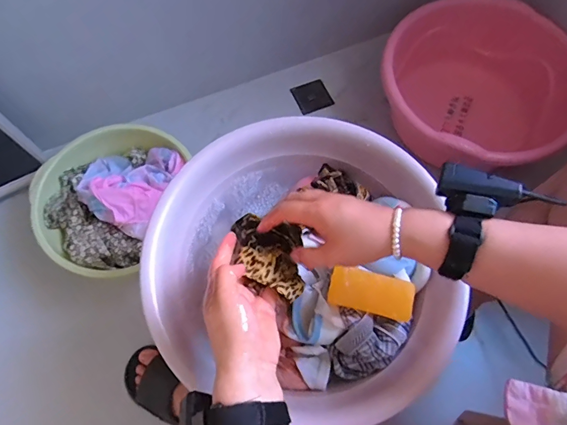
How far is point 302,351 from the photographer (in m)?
0.51

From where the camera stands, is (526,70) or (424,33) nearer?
(526,70)

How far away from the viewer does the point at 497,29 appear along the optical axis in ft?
3.37

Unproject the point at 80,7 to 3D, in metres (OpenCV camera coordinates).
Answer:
(-0.477, -0.481, 0.932)

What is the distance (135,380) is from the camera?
2.681ft

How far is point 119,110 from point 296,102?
49.0 centimetres

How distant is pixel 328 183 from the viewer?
0.57 metres

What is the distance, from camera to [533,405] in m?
0.43

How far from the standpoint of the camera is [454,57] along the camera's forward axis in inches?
45.90

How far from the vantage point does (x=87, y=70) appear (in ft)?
3.29

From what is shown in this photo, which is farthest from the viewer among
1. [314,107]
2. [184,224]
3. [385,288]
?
[314,107]

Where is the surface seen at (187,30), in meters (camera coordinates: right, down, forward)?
(-0.250, -0.471, 1.033)

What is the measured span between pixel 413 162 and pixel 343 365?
0.29 m

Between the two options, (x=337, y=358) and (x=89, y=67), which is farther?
(x=89, y=67)

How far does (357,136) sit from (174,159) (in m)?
0.48

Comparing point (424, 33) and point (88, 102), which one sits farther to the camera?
point (424, 33)

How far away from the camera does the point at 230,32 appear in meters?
1.07

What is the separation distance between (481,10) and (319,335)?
96.7 cm

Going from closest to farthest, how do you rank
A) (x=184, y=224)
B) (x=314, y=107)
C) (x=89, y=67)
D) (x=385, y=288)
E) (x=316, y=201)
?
(x=316, y=201) < (x=385, y=288) < (x=184, y=224) < (x=89, y=67) < (x=314, y=107)

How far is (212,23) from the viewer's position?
3.443ft

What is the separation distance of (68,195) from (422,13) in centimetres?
104.5

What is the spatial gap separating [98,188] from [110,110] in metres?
0.33

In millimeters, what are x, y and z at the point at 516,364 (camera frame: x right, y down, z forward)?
(505, 331, 870)
